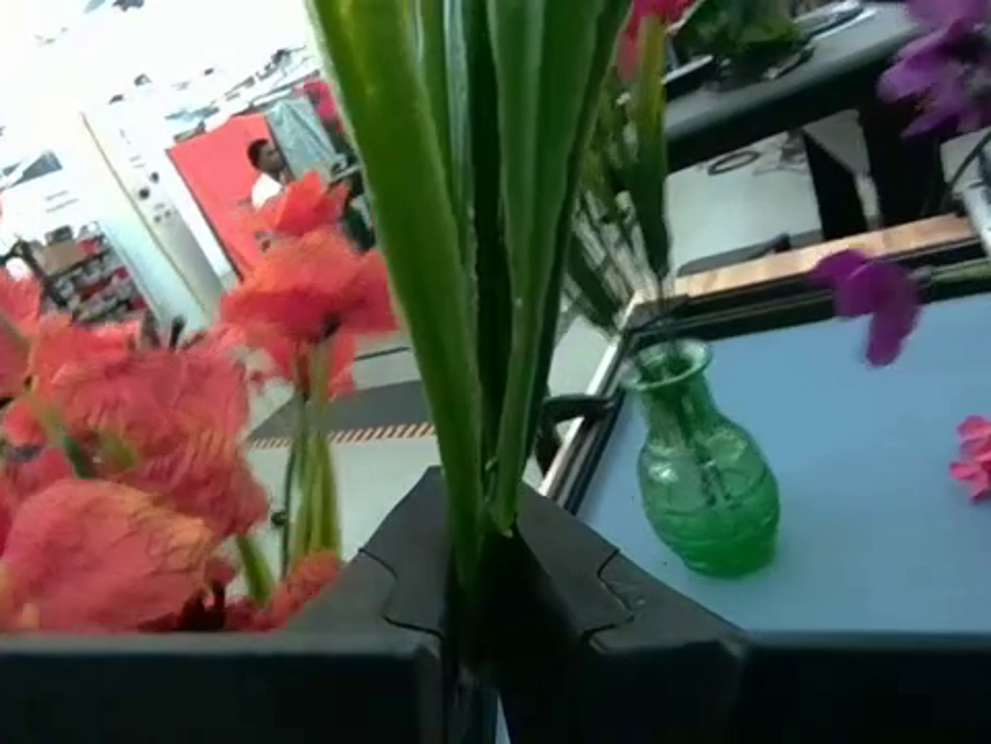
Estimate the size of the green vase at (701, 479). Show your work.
Actual size ~ 13.9 cm
Edges: (639, 354), (747, 570)
Size in the image = sqrt((747 - 639)**2 + (570 - 354)**2) = 241 px
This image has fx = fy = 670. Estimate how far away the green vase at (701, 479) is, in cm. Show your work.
Depth = focal length * actual size / size in the image = 670 * 13.9 / 241 = 38.6 cm
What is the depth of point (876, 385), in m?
0.471
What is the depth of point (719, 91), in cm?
89.8
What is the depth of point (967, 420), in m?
0.391
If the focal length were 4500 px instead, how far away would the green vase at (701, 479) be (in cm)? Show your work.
Depth = focal length * actual size / size in the image = 4500 * 13.9 / 241 = 259.5 cm
